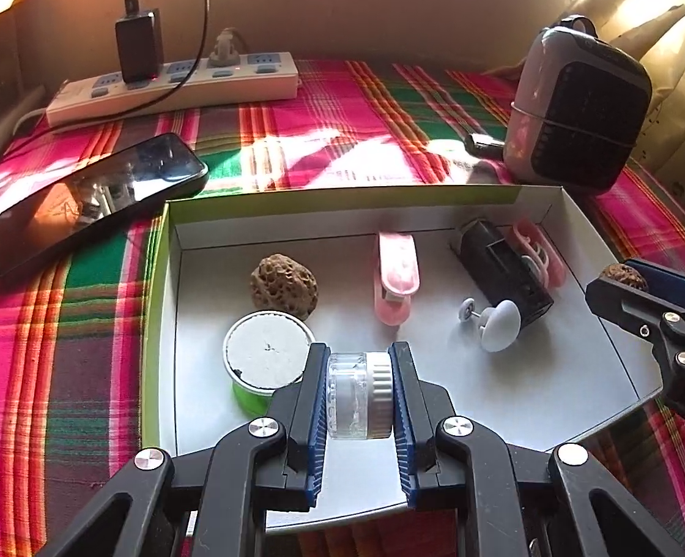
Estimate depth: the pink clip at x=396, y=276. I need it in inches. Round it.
Roughly 7 inches

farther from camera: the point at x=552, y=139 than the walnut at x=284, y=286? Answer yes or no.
Yes

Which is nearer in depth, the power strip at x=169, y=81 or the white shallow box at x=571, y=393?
The white shallow box

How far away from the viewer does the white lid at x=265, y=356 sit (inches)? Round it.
Roughly 5 inches

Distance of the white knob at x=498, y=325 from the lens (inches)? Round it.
Roughly 6 inches

